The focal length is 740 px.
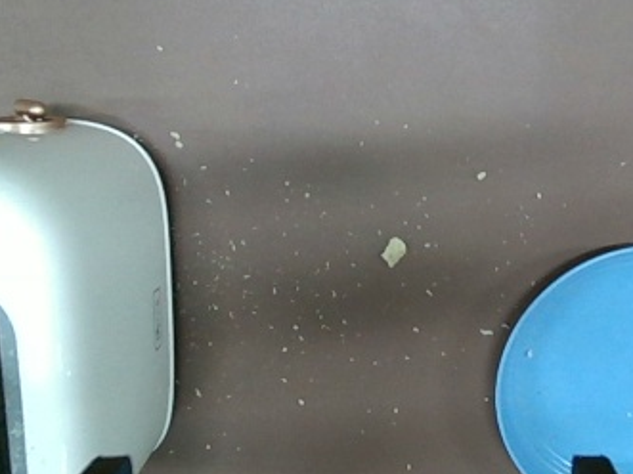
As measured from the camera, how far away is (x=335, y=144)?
470 mm

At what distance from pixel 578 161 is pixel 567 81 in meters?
0.052

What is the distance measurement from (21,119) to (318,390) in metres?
0.252

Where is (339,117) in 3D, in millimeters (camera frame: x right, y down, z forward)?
(15, -76, 466)

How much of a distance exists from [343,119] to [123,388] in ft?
0.663

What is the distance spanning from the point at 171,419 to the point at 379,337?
0.504ft

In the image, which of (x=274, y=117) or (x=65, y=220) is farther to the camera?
(x=274, y=117)

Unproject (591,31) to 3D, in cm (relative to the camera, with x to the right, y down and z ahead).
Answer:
(17.1, -12.8, 43.7)

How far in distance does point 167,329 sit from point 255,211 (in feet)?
0.306

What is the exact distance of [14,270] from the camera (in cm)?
33.5

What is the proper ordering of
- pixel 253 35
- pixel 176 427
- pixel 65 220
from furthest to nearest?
pixel 176 427
pixel 253 35
pixel 65 220

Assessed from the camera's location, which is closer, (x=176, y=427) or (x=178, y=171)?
(x=178, y=171)

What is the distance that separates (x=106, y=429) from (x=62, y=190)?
0.123 m

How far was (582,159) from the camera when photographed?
458 mm

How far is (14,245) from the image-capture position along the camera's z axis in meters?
0.333

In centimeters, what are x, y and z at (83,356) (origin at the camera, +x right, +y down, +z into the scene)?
(-10.6, 5.5, 36.0)

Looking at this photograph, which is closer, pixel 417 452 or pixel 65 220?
pixel 65 220

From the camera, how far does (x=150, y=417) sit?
0.466 m

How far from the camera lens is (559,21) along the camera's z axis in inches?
17.24

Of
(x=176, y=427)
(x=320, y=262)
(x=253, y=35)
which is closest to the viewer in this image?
(x=253, y=35)

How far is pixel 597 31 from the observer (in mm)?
437

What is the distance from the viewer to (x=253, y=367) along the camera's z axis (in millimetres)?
514

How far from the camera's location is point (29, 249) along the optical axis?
33.4 centimetres
